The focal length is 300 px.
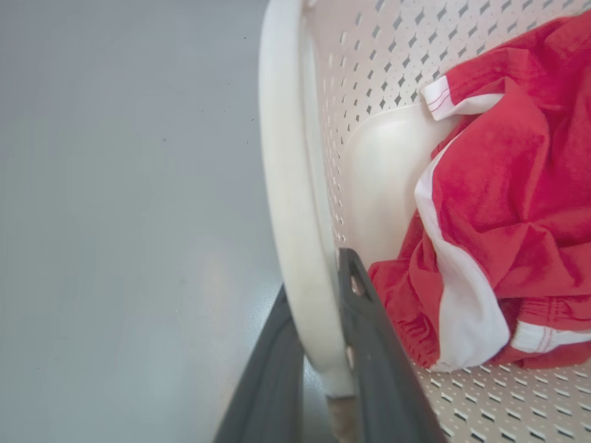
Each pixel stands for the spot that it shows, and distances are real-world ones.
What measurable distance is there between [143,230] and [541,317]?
37.9 centimetres

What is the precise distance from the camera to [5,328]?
1.169ft

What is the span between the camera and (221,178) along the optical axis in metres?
0.37

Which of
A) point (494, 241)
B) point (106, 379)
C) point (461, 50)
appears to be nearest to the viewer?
point (494, 241)

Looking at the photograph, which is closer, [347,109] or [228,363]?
[347,109]

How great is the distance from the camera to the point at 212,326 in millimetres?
353

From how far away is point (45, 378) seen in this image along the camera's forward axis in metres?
0.35

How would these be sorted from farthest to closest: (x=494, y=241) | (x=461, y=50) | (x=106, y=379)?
(x=106, y=379) > (x=461, y=50) > (x=494, y=241)

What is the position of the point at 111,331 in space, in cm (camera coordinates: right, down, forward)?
(-20.6, 12.4, 35.3)

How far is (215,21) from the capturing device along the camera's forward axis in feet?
1.29

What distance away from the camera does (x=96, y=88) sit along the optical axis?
389 millimetres

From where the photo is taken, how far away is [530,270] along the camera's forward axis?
132 mm

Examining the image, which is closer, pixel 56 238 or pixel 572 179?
pixel 572 179

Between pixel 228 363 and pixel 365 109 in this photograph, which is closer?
pixel 365 109

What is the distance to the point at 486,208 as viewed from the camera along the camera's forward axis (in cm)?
15.1

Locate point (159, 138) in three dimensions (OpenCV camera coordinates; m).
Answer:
(-0.161, -0.098, 0.381)

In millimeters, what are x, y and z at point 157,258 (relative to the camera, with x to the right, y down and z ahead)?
(-157, 42, 363)

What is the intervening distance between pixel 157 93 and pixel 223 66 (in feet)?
0.28

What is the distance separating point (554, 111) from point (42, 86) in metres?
0.52

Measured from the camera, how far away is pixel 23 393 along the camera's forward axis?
346mm

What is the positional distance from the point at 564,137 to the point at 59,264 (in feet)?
1.56

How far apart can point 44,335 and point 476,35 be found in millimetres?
496

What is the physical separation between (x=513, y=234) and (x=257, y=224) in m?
0.28
